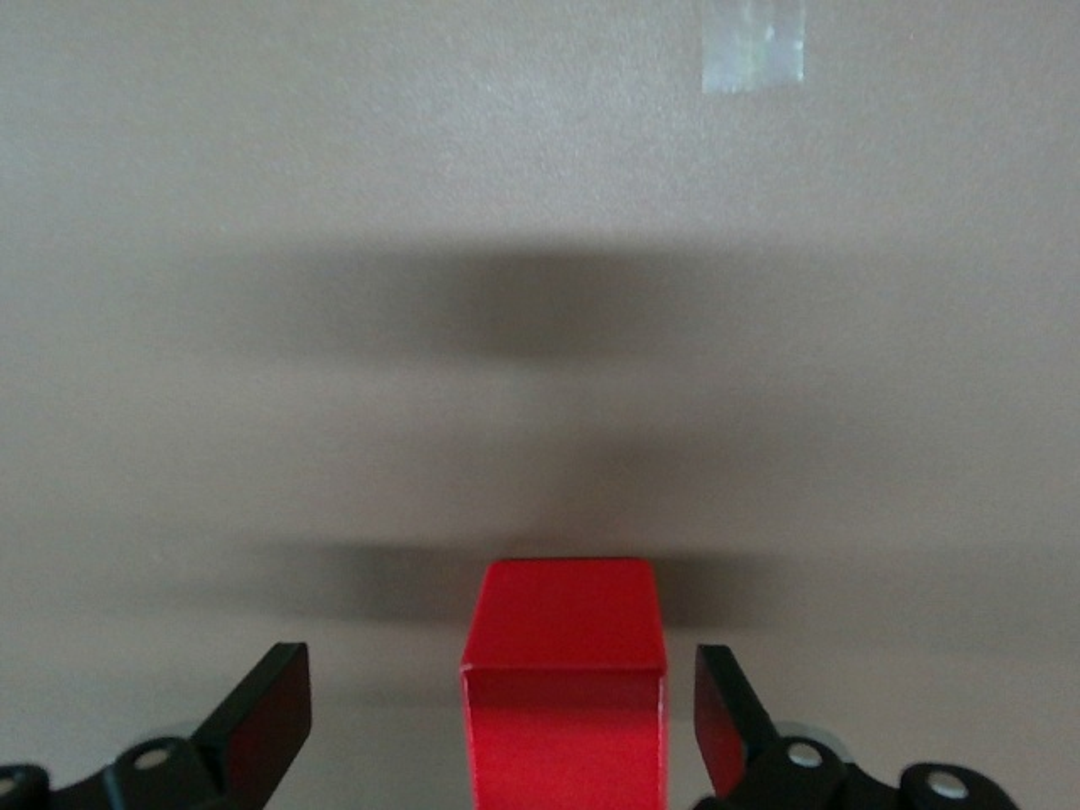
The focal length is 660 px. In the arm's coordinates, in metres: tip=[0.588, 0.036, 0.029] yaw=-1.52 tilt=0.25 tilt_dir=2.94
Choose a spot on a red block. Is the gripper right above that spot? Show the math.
Red block: at (564, 675)
Going straight down, the gripper lands at: (504, 659)
Offset right in the picture ≈ 0.015 m
Offset up in the picture ≈ 0.005 m (measured in the arm's xy plane; from this camera angle, the point appears below the landing spot)
Picture right, in the arm's axes = (cos(yaw), sin(yaw)) = (cos(-1.52), sin(-1.52)) = (0.051, -0.999)
Picture up, in the arm's axes = (-sin(yaw), cos(yaw)) = (0.999, 0.051)
Move = offset right * picture right + offset up * picture up = 0.015 * (0.051, -0.999) + 0.005 * (0.999, 0.051) = (0.006, -0.015) m
Goal = tip + move = (0.588, 0.036) + (0.006, -0.015) = (0.594, 0.021) m
Distance to move = sqrt(0.006^2 + (-0.015)^2) = 0.016 m
Lined up (within 0.02 m)? 0.016 < 0.02, so yes
